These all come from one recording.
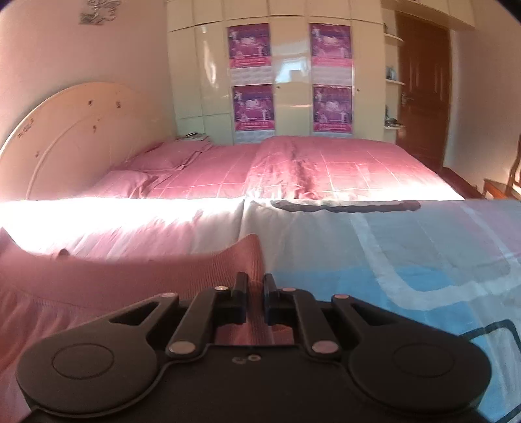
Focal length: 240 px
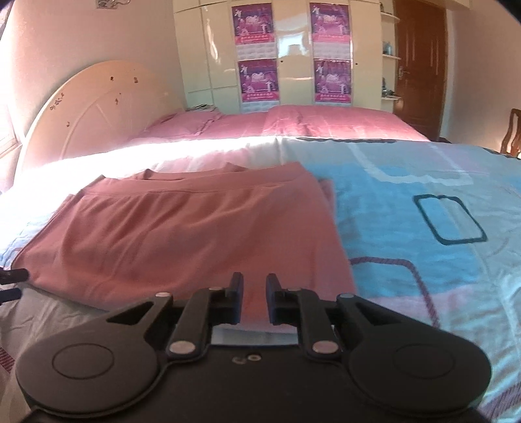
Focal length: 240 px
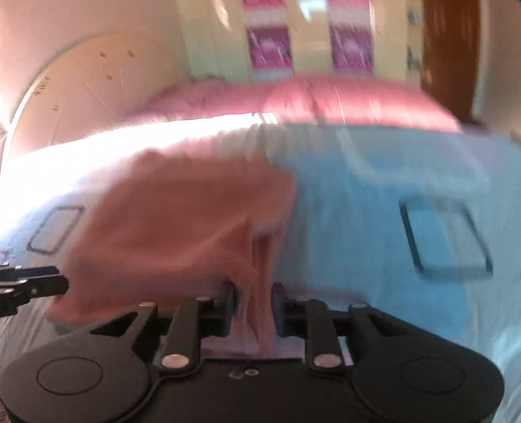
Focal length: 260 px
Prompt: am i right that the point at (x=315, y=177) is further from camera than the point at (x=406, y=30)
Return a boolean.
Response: false

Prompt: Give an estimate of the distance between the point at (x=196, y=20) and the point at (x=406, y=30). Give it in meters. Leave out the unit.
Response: 2.02

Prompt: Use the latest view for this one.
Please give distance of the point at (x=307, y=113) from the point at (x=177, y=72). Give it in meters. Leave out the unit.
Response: 1.54

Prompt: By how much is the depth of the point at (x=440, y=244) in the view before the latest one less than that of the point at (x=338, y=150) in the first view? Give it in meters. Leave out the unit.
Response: 1.13

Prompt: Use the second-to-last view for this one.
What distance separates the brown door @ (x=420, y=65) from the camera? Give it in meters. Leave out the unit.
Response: 1.90

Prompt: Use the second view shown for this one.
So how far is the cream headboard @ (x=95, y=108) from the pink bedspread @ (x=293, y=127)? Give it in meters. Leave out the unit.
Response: 1.15

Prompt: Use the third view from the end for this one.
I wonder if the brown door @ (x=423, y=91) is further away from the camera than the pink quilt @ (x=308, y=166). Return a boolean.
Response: true

